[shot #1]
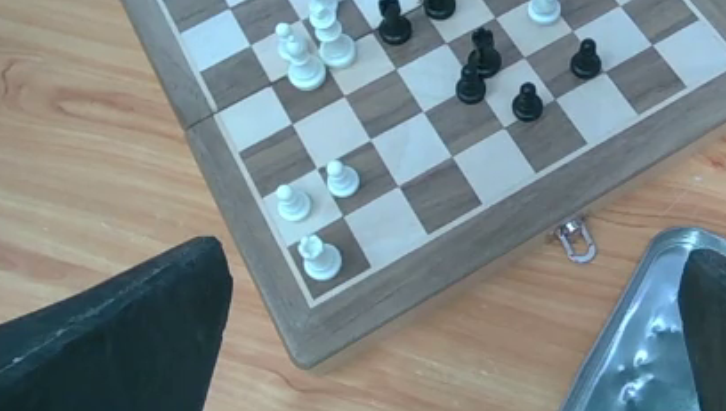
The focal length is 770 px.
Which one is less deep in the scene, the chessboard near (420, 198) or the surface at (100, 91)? the chessboard near (420, 198)
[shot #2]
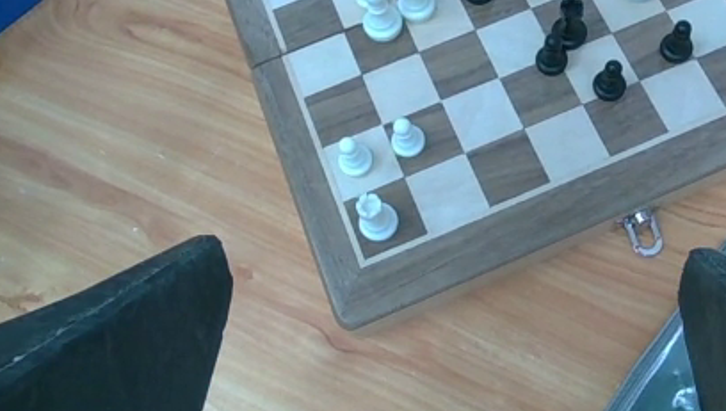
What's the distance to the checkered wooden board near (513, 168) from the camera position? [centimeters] 35.1cm
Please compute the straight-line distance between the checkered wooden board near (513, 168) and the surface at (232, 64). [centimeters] 17.2cm
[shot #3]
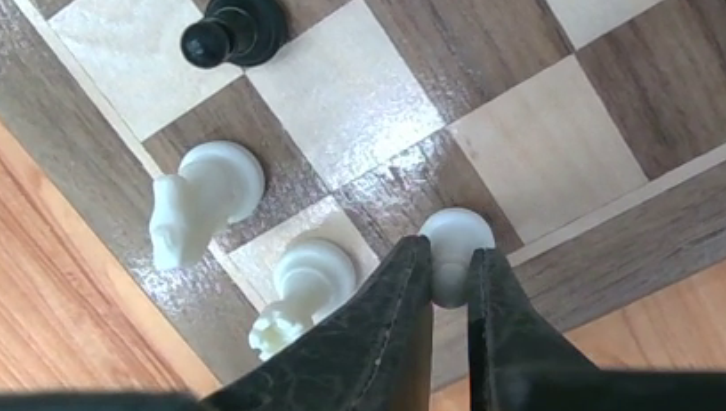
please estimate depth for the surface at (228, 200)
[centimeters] 16.1cm
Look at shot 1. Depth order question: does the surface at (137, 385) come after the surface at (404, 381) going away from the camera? no
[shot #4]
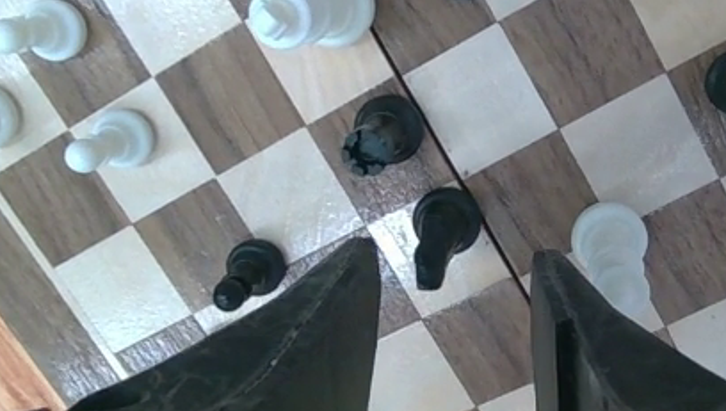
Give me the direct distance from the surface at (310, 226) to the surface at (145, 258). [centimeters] 5.0cm
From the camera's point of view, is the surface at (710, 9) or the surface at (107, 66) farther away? the surface at (107, 66)
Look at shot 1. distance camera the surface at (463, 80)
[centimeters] 38.5cm
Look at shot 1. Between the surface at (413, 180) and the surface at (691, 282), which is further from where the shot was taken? the surface at (413, 180)
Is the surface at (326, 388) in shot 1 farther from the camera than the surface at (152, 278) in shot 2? yes
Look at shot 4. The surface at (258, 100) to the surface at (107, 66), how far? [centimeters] 4.2cm
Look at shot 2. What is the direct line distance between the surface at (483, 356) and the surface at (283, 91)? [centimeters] 16.2cm
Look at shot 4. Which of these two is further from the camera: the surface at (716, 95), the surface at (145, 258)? the surface at (145, 258)
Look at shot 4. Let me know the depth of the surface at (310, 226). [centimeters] 21.2cm
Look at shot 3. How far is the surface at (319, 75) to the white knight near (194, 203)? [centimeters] 3.5cm
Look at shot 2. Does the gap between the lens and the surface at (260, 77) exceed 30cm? yes
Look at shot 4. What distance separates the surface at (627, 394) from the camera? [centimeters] 7.0cm
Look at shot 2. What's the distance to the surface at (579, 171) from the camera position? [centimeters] 34.4cm
